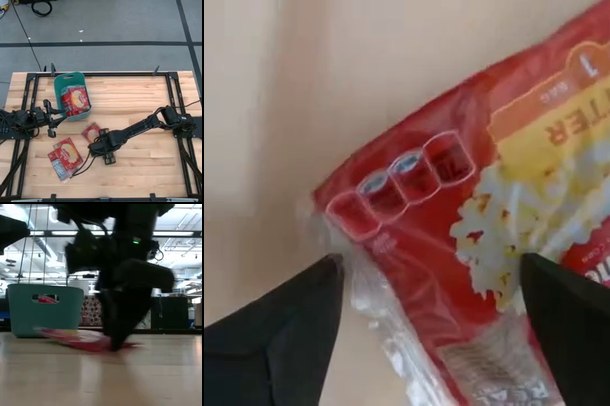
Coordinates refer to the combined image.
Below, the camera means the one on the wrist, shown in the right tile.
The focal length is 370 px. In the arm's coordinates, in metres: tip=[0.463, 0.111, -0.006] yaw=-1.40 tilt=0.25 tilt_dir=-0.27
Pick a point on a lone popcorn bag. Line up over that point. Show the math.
Lone popcorn bag: pixel (574, 192)
Going straight down, the gripper lands at: (438, 266)
Gap right in the image ≈ 0.037 m
Gap up in the image ≈ 0.022 m
Image right, in the arm's axes = (cos(yaw), sin(yaw)) = (cos(-1.40), sin(-1.40)) = (0.170, -0.985)
Image up, in the arm's axes = (-sin(yaw), cos(yaw)) = (0.985, 0.170)
Move = gap right × image right + gap up × image up = 0.037 × (0.170, -0.985) + 0.022 × (0.985, 0.170) = (0.028, -0.033) m
Target = tip + move = (0.463, 0.111) + (0.028, -0.033) = (0.491, 0.078) m
Distance to move = √(0.028² + (-0.033)²) = 0.043 m
Lined up to begin with (within 0.02 m)? 0.043 ≥ 0.02, so no
